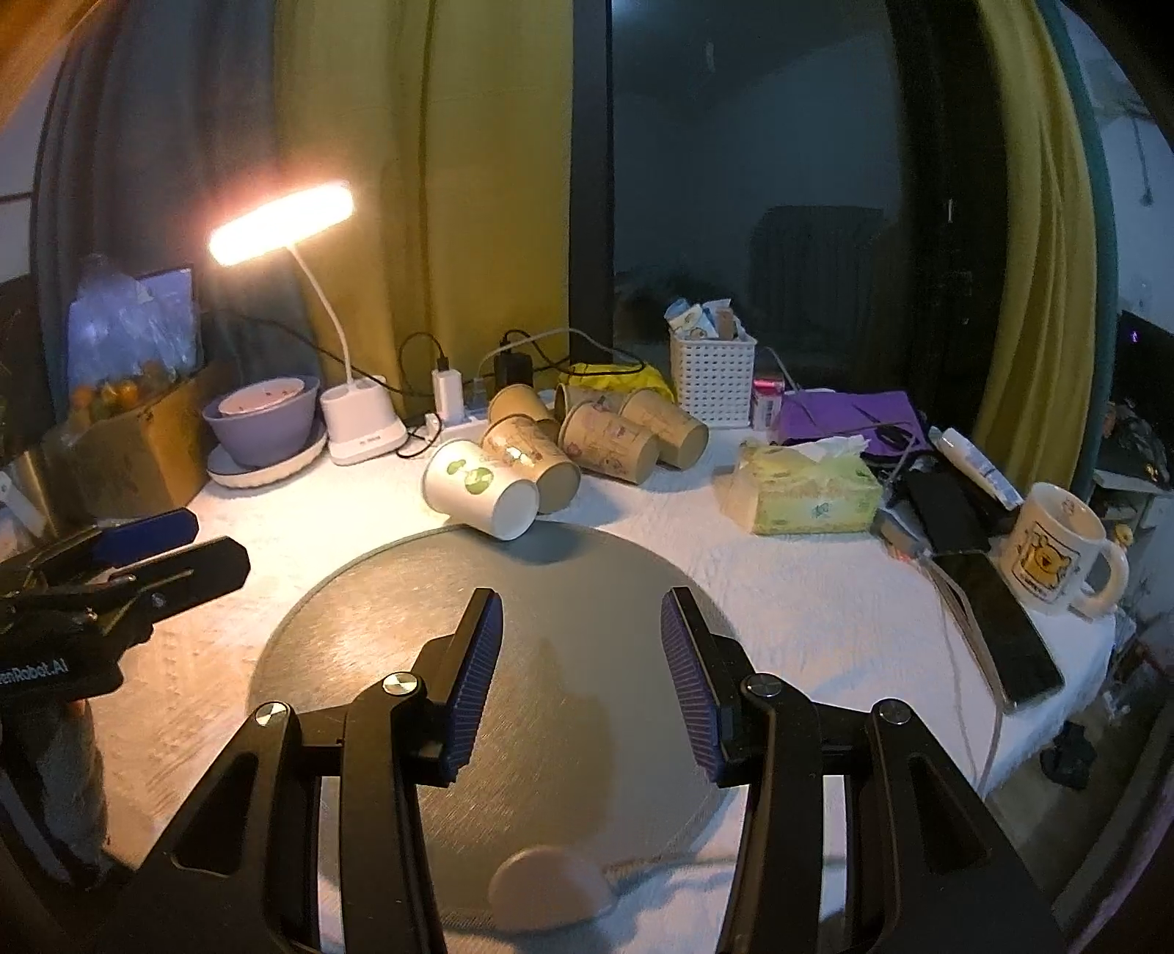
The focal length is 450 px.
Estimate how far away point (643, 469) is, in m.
0.434
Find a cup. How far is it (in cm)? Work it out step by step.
Location: (467, 485)
Edge pixels: (428, 464), (537, 513)
Size in the image = sqrt((537 - 428)^2 + (513 - 464)^2) = 120 px
Real size: about 10.0 cm
Depth = focal length * real size / size in the image = 450 * 10.0 / 120 = 37.5 cm
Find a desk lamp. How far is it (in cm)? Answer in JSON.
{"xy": [365, 428], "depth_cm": 51.7}
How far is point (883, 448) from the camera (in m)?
0.428
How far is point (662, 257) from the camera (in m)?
0.750
